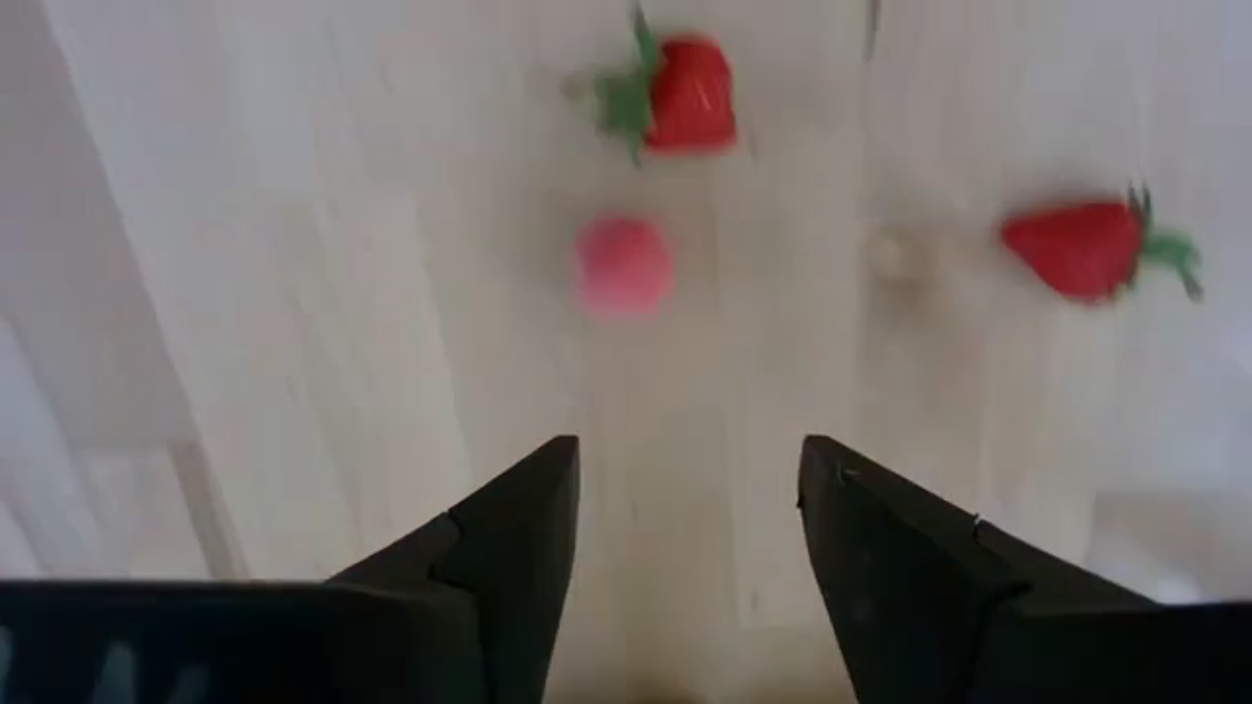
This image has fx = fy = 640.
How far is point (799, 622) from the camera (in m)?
0.253
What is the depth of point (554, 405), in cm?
22.0
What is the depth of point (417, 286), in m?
0.205
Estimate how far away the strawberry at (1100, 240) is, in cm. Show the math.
Physical span ≈ 3.0 cm
Edges: (1099, 201), (1102, 301)
Span in pixels = √((1102 − 1099)² + (301 − 201)²) = 100 px
Depth = focal length × physical span / span in pixels = 640 × 3.0 / 100 = 19.2 cm
